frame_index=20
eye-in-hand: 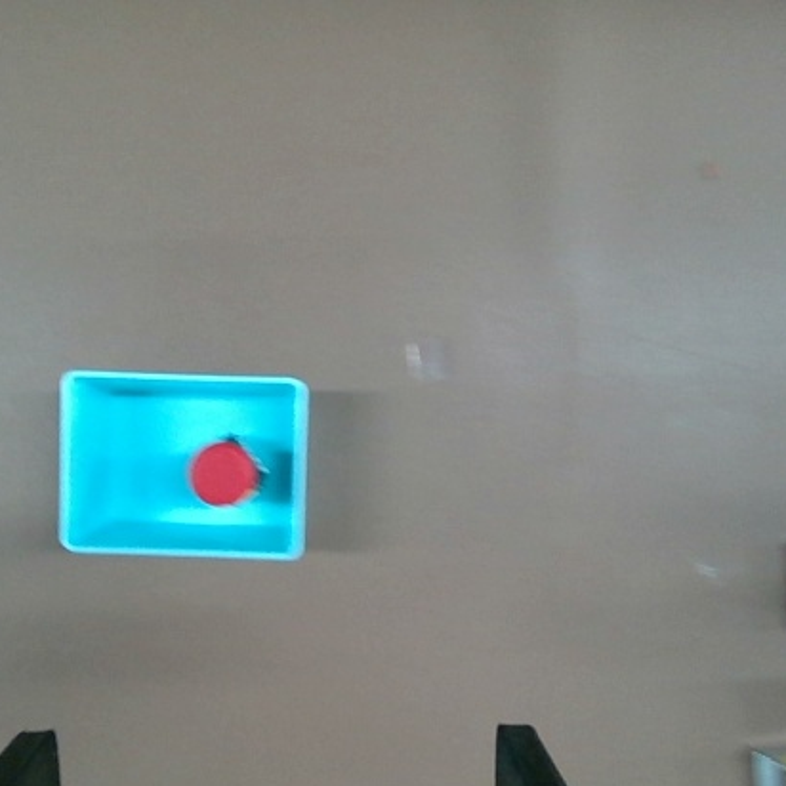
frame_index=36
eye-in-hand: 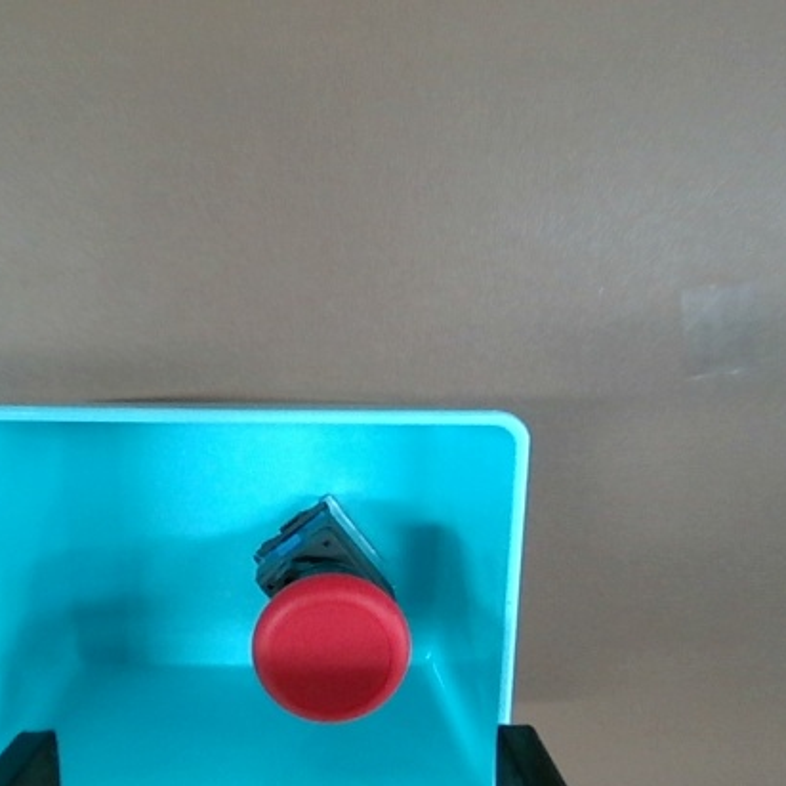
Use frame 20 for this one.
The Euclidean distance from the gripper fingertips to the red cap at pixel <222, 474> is 28.2 centimetres.
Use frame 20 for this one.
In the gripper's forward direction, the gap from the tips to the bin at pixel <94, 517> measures 31.7 centimetres.
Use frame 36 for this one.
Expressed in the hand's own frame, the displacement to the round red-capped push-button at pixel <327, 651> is 1.0 centimetres right, 1.7 centimetres up and 1.4 centimetres forward.
